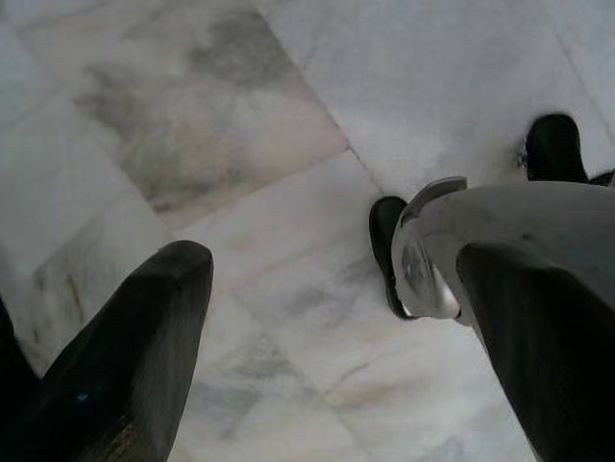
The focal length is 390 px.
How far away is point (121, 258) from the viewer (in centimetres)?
65.9

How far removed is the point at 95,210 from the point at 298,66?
0.404 m

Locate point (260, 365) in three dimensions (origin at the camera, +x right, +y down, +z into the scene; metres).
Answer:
(-0.088, 0.232, 0.674)

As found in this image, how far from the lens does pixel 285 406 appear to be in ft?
2.255

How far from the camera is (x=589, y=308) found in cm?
6.5

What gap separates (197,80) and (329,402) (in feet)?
1.878

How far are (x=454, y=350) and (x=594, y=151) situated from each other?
1.218ft

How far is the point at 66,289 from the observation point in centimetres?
68.0

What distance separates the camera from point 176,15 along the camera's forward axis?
1.902ft

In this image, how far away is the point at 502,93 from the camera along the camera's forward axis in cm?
57.0

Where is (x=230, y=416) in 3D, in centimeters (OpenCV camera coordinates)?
(-14.7, 33.3, 70.1)

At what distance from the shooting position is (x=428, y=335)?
64.2 cm

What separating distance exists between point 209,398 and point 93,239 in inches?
13.50

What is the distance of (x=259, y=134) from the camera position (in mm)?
602

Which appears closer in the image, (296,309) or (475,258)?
(475,258)

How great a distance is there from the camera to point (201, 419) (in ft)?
2.324

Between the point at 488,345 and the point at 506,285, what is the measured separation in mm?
19

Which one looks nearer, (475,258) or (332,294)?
(475,258)

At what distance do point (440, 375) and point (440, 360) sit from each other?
2.9 cm

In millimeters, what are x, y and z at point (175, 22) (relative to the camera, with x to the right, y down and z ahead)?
(-204, -311, 582)

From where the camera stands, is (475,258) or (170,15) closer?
(475,258)
